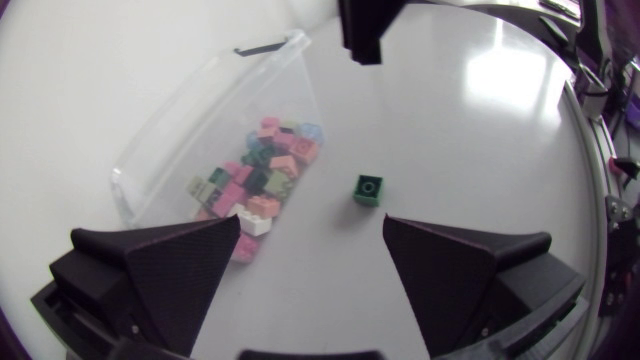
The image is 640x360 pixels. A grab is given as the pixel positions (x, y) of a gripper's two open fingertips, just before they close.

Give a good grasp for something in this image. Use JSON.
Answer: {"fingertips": [[349, 189], [391, 198]]}

